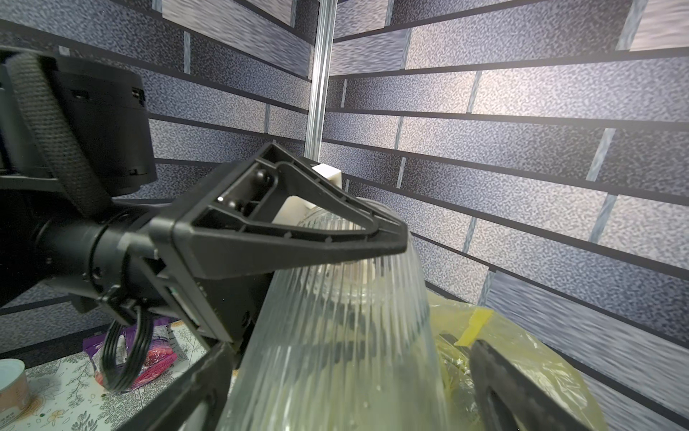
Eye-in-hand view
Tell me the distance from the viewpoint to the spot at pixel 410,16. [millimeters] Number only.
544

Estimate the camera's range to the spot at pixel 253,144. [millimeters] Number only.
648

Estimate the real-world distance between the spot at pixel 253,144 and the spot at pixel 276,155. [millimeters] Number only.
584

